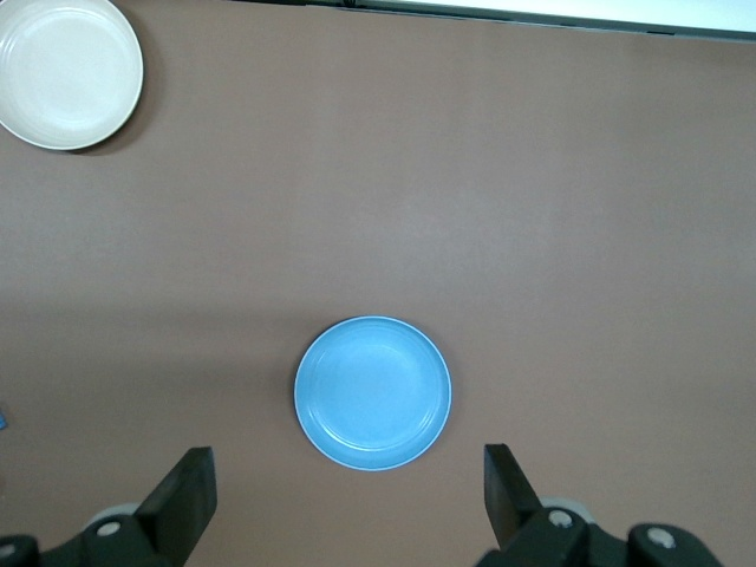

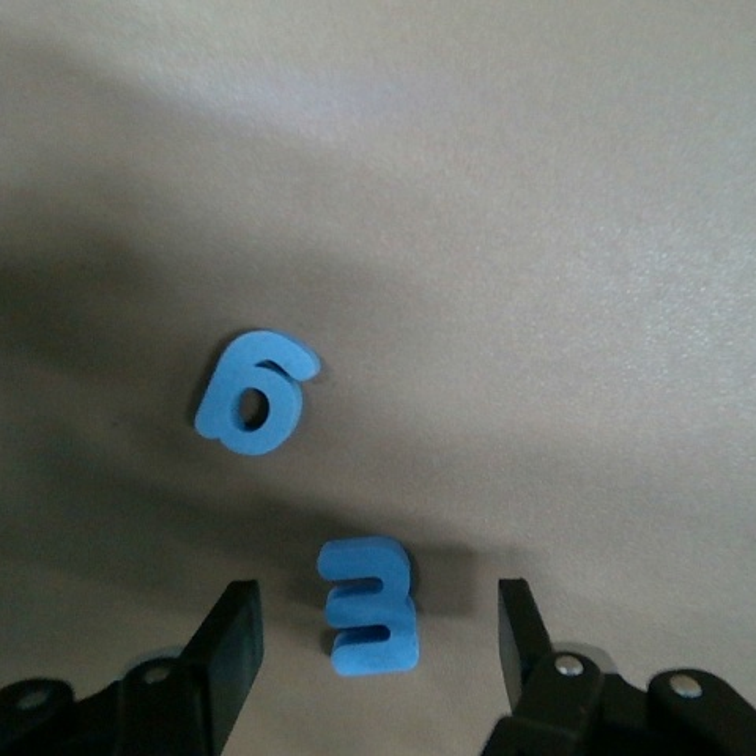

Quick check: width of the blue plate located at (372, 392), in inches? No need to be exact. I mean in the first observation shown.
8 in
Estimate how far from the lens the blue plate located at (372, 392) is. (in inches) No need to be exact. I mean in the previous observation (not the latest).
23 in
